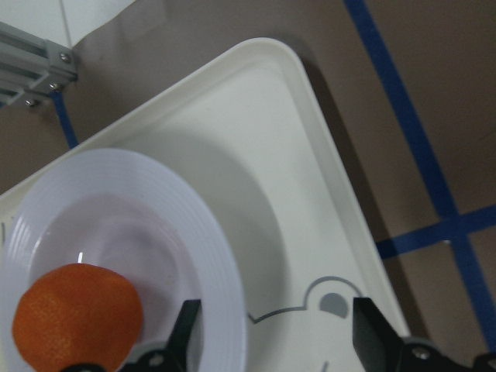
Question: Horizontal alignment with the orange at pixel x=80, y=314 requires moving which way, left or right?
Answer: Left.

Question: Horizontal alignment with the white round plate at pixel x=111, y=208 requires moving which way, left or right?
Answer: Left.

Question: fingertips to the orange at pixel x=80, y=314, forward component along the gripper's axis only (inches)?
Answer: About 1.9 in.

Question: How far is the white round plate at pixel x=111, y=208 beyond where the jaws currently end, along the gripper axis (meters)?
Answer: About 0.099 m.

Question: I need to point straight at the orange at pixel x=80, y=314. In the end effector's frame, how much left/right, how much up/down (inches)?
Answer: 4.4 in left and 0.8 in down.

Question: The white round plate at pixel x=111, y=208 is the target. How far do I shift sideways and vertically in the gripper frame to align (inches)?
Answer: 4.4 in left and 1.3 in up.

